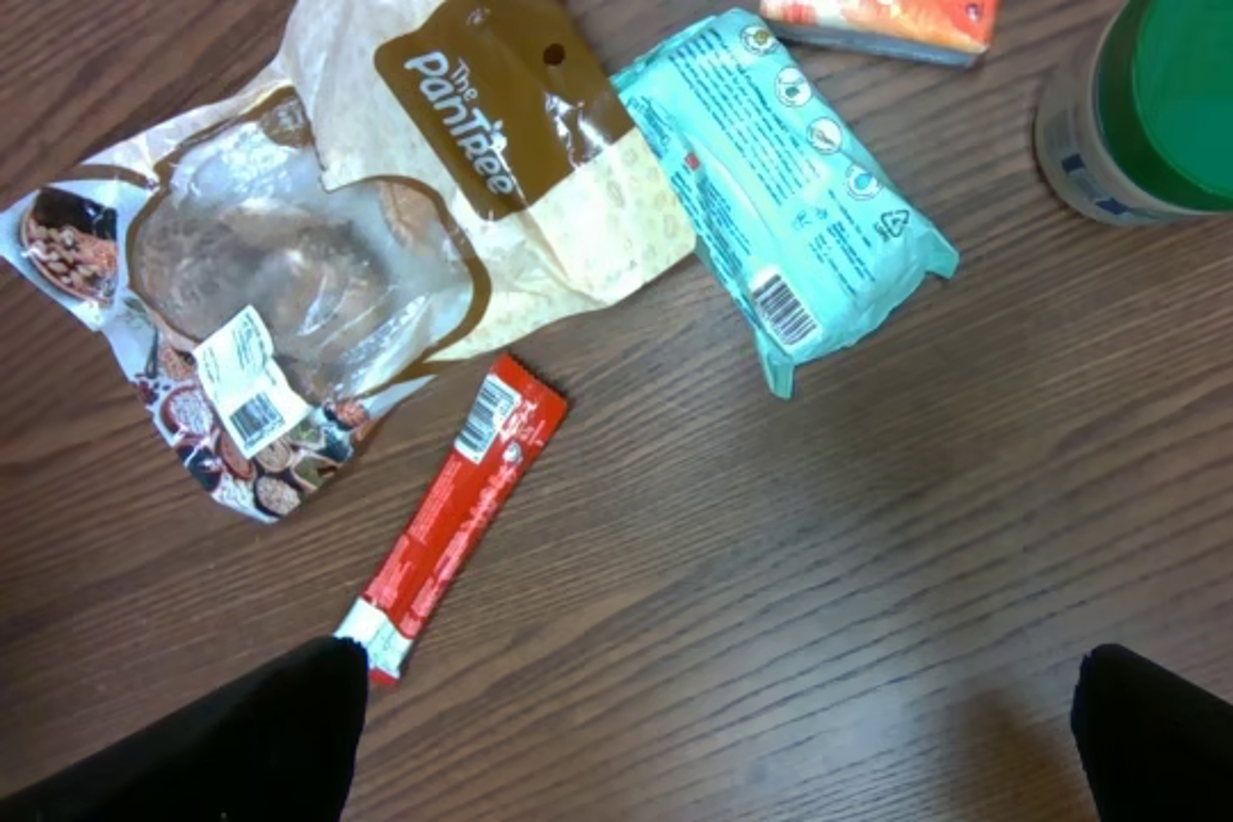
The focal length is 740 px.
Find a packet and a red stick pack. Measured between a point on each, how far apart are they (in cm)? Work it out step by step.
Packet: at (818, 247), depth ≈ 25.1 cm
Red stick pack: at (514, 421), depth ≈ 28.9 cm
Gap across the image ≈ 12.8 cm
Depth gap = 28.9 − 25.1 = 3.8 cm
Distance = √(gap across the image² + depth gap²) = √(12.8² + 3.8²) = 13.4 cm
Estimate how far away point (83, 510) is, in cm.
33.3
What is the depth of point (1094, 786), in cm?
9.1
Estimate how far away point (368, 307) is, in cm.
27.6
